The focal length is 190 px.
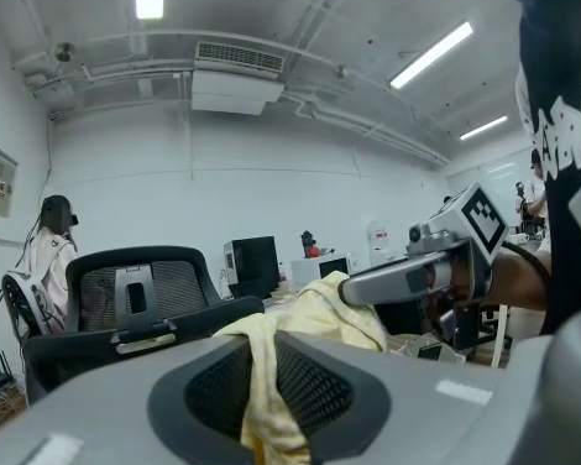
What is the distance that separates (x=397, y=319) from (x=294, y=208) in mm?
2287

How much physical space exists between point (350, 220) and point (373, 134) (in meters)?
1.605

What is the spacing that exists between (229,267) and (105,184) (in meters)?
1.663

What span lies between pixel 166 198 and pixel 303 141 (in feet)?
6.779

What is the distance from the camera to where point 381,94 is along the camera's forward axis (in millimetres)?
2925

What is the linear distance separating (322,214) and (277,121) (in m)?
1.503

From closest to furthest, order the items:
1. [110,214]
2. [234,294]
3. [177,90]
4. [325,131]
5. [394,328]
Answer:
[394,328] < [234,294] < [110,214] < [177,90] < [325,131]

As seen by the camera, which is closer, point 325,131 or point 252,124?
point 252,124

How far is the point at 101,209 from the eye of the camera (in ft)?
4.476

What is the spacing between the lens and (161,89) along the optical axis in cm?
170.7

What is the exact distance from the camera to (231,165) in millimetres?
2117

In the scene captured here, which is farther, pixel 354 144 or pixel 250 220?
pixel 354 144

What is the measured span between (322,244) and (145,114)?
2.864m

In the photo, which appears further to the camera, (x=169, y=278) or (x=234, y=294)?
(x=234, y=294)

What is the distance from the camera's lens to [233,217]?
6.693ft

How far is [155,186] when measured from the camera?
1675mm

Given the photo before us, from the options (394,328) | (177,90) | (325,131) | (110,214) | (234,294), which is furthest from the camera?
(325,131)

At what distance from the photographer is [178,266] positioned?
33.5 centimetres

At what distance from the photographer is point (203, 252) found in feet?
5.995

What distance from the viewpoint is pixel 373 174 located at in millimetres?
3373

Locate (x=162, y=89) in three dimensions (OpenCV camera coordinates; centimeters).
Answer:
(-156.7, -188.0, 171.8)

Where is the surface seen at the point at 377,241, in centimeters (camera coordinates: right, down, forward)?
(137.3, 14.0, 286.1)

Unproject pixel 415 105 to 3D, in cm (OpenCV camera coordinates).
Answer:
(216.9, -211.2, 257.6)
